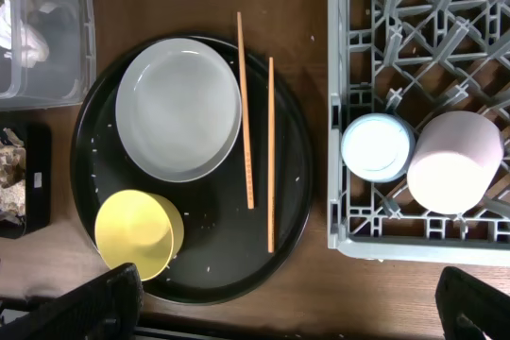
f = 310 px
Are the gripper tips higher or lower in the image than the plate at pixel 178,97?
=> lower
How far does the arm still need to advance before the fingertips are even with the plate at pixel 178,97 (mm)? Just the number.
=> 352
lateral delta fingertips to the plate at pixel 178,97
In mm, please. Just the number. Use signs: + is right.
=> -148
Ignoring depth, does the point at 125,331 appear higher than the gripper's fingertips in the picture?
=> no
